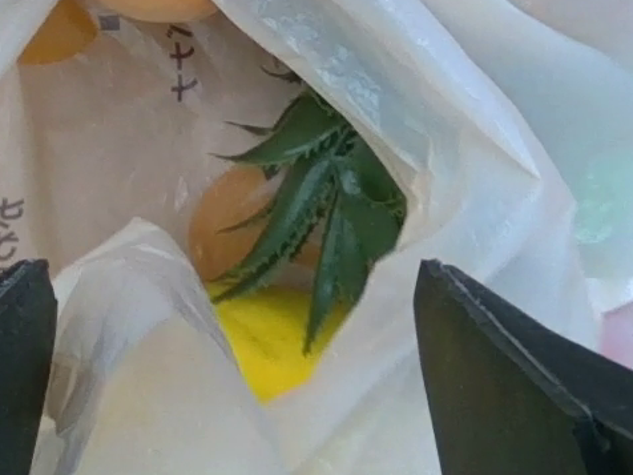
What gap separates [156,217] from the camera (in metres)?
0.327

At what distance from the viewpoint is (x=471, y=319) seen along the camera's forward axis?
0.380 feet

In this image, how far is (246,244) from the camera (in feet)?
1.079

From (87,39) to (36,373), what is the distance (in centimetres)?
20.1

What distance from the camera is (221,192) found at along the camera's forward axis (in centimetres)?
32.9

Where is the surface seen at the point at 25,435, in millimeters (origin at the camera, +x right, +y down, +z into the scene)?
(-44, 30, 128)

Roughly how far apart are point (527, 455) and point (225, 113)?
0.248 m

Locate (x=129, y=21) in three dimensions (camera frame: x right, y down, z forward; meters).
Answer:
(-0.070, -0.080, 0.310)

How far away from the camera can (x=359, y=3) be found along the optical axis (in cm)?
19.5

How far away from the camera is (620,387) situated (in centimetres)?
9.3

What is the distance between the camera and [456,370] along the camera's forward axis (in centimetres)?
12.2

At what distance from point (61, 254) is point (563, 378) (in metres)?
0.257

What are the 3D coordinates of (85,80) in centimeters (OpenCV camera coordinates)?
(-8.6, -5.8, 31.0)

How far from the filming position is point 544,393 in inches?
3.56

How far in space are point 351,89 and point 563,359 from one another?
5.37 inches

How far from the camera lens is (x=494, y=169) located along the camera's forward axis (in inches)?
8.45
